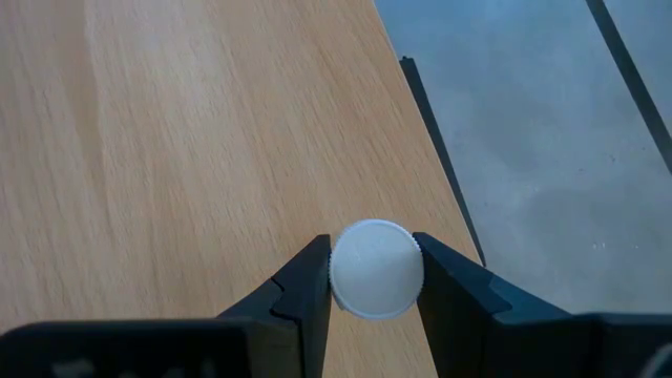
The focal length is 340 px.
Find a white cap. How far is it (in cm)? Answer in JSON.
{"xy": [376, 269], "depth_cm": 9.1}
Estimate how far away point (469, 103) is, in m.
1.128
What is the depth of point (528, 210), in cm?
110.5
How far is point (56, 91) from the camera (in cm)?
14.3
